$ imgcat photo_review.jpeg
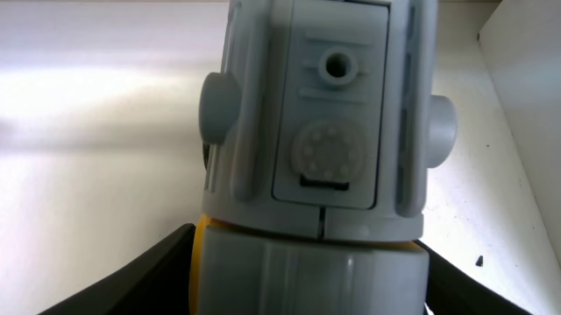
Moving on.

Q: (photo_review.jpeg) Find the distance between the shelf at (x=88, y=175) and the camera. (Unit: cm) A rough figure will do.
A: Measured from the camera, the shelf at (x=88, y=175) is 12 cm away.
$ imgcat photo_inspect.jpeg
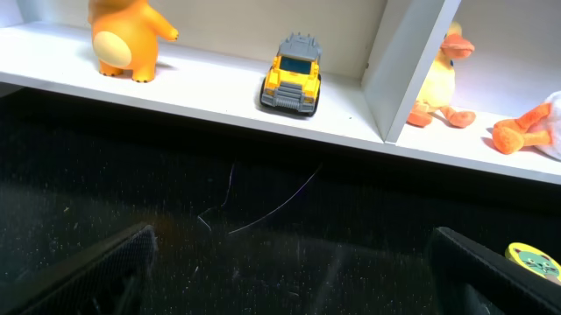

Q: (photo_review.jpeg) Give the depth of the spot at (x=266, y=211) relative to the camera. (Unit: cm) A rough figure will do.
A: From the lens, the spot at (x=266, y=211) is about 6 cm away.
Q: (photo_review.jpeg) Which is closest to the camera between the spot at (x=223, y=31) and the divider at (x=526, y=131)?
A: Between the spot at (x=223, y=31) and the divider at (x=526, y=131), the one closer to the camera is the divider at (x=526, y=131).
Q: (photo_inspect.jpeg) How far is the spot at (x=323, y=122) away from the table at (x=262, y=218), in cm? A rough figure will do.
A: Measured point to point, the spot at (x=323, y=122) and the table at (x=262, y=218) are 13 cm apart.
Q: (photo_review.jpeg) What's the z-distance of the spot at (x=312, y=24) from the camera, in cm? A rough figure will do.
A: Measured from the camera, the spot at (x=312, y=24) is 7 cm away.
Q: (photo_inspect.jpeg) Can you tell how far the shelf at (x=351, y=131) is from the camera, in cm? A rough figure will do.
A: In camera coordinates, the shelf at (x=351, y=131) has a depth of 30 cm.
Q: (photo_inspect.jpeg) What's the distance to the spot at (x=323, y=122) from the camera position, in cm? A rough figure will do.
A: The z-distance from the camera to the spot at (x=323, y=122) is 31 cm.
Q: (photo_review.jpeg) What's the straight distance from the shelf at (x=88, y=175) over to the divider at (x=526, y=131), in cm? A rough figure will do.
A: The actual distance between the shelf at (x=88, y=175) and the divider at (x=526, y=131) is close to 19 cm.
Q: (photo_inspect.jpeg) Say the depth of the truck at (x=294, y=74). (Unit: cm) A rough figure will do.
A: The z-distance from the camera to the truck at (x=294, y=74) is 29 cm.
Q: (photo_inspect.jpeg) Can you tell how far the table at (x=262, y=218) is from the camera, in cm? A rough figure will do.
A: The table at (x=262, y=218) has a depth from the camera of 31 cm.
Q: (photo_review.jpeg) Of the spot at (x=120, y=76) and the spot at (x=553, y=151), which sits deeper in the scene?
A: Ranking the spot at (x=120, y=76) and the spot at (x=553, y=151) by depth, the farther comes out as the spot at (x=120, y=76).
